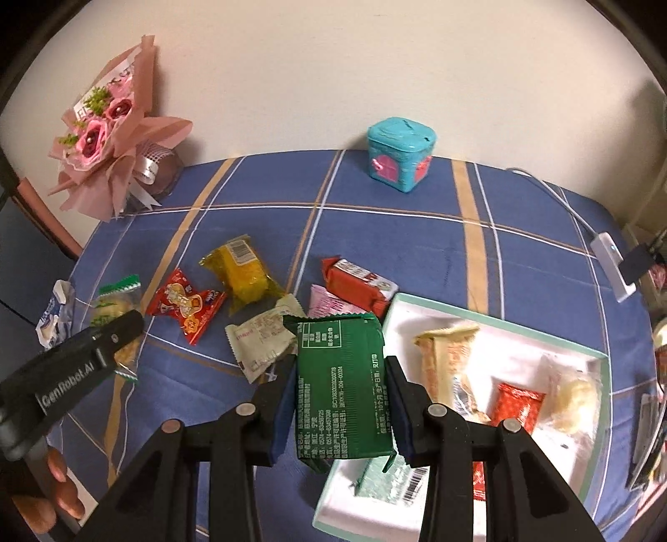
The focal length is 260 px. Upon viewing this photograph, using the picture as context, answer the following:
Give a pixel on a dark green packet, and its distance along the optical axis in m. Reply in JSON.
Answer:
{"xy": [344, 387], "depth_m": 0.100}

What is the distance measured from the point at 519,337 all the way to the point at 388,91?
1.259 ft

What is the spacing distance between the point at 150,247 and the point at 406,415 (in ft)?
1.522

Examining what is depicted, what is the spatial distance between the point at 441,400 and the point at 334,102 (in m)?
0.432

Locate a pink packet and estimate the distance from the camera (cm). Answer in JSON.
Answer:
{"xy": [329, 303], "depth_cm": 24.0}

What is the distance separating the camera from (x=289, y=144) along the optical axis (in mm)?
413

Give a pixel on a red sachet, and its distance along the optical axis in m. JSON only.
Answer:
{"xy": [182, 303], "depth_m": 0.246}

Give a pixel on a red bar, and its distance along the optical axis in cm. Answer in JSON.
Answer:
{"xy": [358, 281], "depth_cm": 23.6}

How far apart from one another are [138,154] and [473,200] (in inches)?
20.98

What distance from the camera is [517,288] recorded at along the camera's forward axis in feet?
0.827

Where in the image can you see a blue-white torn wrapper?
[53,314]

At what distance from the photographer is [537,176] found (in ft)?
1.117

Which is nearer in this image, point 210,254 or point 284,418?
point 284,418

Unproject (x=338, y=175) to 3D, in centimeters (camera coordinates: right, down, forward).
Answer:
(0.1, -18.3, 36.9)

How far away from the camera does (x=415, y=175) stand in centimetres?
31.7

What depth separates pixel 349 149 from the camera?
406 millimetres

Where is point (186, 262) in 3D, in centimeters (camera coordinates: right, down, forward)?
(-22.1, -4.6, 32.6)

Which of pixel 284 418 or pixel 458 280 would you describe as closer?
pixel 284 418

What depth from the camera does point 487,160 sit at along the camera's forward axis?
14.00 inches

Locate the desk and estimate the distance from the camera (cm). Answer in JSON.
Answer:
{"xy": [417, 233], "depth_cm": 30.1}

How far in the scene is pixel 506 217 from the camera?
0.302 m

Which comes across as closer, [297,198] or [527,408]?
[527,408]

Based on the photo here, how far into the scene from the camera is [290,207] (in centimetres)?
34.3
